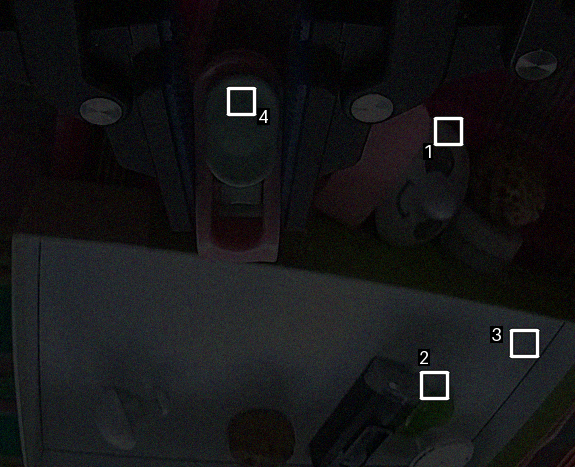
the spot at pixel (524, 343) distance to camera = 0.248 metres.
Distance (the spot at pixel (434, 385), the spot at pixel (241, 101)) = 0.194 metres.
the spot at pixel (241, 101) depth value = 0.108 metres.
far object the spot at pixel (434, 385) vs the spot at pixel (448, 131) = The spot at pixel (434, 385).
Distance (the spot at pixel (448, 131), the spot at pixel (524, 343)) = 0.133 metres.
